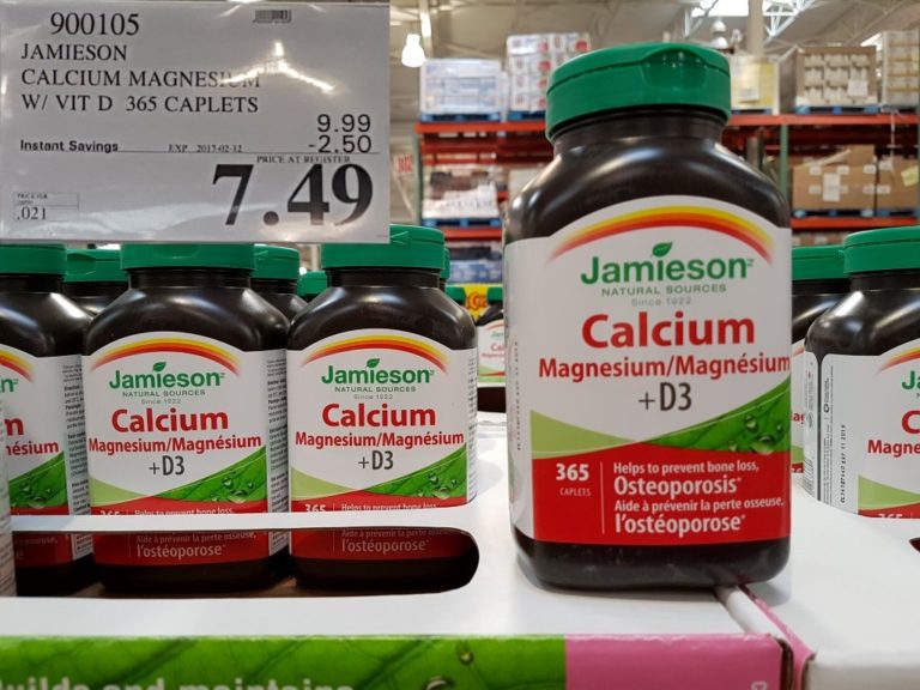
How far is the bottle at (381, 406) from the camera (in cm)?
34.5
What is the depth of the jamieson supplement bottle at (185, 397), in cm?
34.2
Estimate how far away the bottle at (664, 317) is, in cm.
24.2
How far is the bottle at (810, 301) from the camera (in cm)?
42.3
